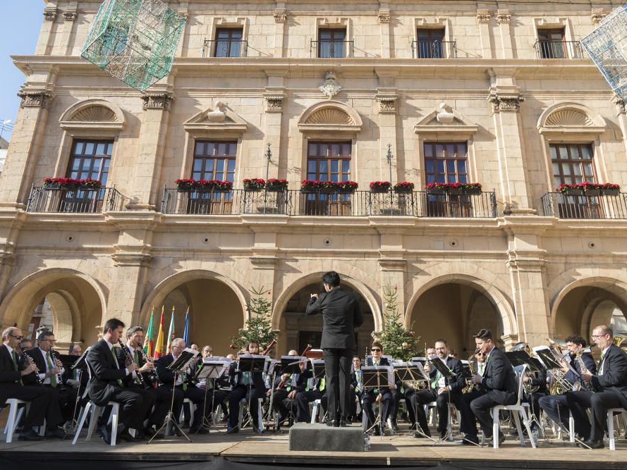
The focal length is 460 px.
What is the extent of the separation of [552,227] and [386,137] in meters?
5.26

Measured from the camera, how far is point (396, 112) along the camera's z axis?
552 inches

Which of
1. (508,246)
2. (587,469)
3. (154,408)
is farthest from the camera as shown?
(508,246)

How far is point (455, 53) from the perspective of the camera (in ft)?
48.3

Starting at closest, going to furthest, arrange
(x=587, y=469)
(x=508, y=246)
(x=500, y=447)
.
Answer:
(x=587, y=469), (x=500, y=447), (x=508, y=246)

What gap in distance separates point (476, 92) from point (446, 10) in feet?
10.7

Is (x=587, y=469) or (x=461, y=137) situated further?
(x=461, y=137)

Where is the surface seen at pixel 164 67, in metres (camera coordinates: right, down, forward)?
(-3.80, -4.27, 11.92)

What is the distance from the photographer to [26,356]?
693cm

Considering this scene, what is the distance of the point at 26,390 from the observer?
21.5 feet

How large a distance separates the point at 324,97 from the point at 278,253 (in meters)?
5.21

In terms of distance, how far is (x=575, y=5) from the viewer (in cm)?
1495

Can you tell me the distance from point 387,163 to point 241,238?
15.5 feet

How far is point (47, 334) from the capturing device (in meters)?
7.66

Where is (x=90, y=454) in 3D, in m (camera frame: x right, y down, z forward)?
(-2.20, 2.17, 4.63)

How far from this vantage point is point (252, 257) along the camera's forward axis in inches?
496

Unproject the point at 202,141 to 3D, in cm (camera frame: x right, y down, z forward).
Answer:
(-344, -288, 1438)

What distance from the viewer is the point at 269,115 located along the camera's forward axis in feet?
46.4

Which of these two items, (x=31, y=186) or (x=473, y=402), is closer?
(x=473, y=402)

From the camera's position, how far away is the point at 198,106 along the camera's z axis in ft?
47.5

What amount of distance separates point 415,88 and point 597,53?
4.88 metres

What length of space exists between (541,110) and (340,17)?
708 centimetres
